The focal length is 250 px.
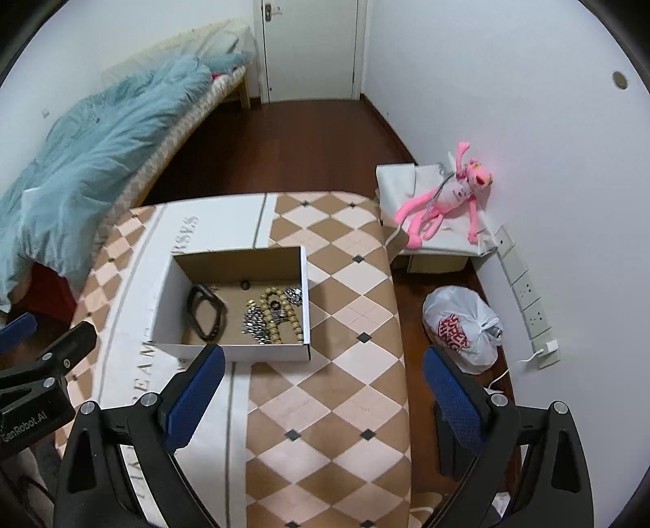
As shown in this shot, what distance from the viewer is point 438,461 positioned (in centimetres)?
53.3

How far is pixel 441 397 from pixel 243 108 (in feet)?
8.333

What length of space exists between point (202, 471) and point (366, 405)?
216mm

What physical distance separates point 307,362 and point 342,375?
0.044 metres

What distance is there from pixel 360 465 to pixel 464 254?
71.2cm

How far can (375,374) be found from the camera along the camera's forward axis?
0.279 m

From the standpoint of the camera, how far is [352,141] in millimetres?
1467

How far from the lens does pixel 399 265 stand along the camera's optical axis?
0.832 m

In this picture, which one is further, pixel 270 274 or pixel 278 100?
pixel 278 100

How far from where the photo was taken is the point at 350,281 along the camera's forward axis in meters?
0.350

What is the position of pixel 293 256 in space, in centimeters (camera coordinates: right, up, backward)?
(-3.7, 2.5, -30.5)

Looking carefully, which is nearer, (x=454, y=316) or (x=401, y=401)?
(x=401, y=401)

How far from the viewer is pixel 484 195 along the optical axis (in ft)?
2.257

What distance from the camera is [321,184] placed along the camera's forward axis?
1.197m

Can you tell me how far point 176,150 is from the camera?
78.0 cm

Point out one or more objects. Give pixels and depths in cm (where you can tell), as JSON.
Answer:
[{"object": "open cardboard box", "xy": [163, 292], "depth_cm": 25.9}, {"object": "table", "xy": [325, 406], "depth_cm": 25.9}, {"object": "small dark ring", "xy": [245, 284]}, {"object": "plastic bag", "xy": [463, 325], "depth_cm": 57.7}, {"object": "silver chain", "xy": [254, 321]}, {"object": "tan bead bracelet", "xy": [280, 315]}]

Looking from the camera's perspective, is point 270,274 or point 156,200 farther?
point 156,200

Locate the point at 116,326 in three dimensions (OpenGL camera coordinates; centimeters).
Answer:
(-33.2, -8.0, -29.5)
